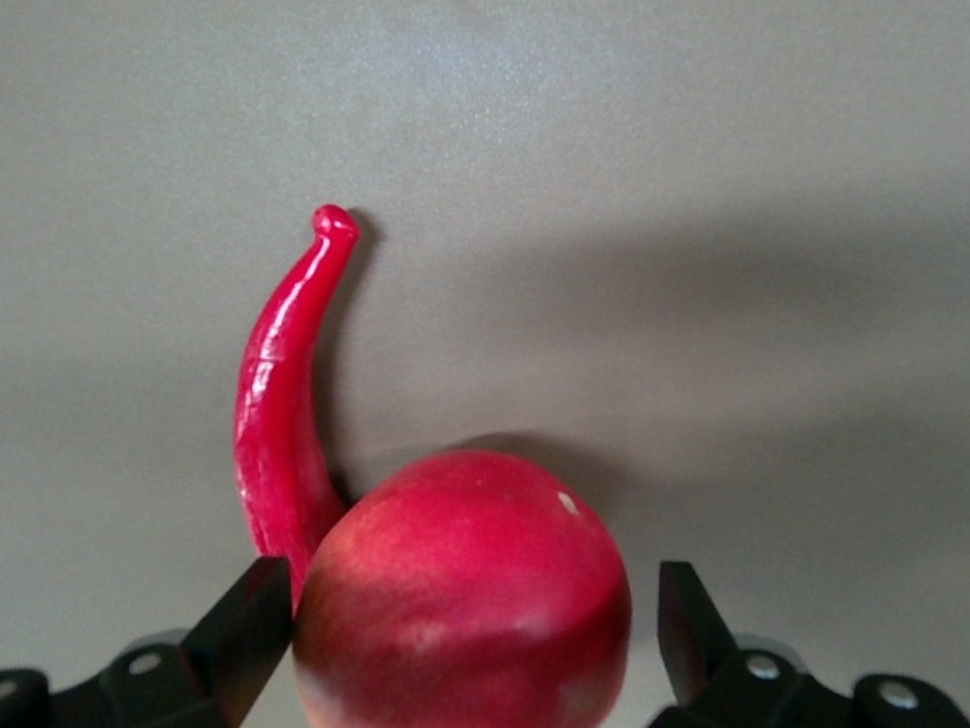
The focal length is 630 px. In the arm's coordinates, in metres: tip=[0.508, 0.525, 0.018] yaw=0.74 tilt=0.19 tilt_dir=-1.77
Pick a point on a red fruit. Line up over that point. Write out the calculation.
Red fruit: at (464, 607)
Where the gripper would land: (480, 575)
Gap right in the image: about 0.006 m, ignoring height (the point only appears left of the landing spot because of the viewpoint)
Gap up in the image: about 0.020 m, ignoring height (the point only appears below the landing spot because of the viewpoint)
Image right, in the arm's axes = (cos(yaw), sin(yaw)) = (cos(0.74), sin(0.74)) = (0.738, 0.674)
Image up, in the arm's axes = (-sin(yaw), cos(yaw)) = (-0.674, 0.738)
Move = gap right * image right + gap up * image up = 0.006 * (0.738, 0.674) + 0.020 * (-0.674, 0.738) = (-0.009, 0.019) m
New position = tip + move = (0.508, 0.525) + (-0.009, 0.019) = (0.499, 0.544) m
Length of the move = sqrt((-0.009)^2 + 0.019^2) = 0.021 m
Already lined up (within 0.02 m)? 0.021 >= 0.02, so no
